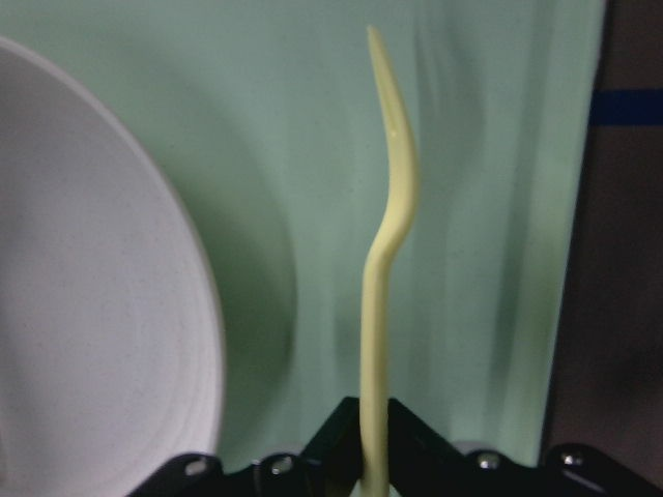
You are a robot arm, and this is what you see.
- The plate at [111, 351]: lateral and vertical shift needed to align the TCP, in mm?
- left: 92 millimeters, up: 20 millimeters
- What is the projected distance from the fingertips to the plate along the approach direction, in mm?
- 13 millimeters
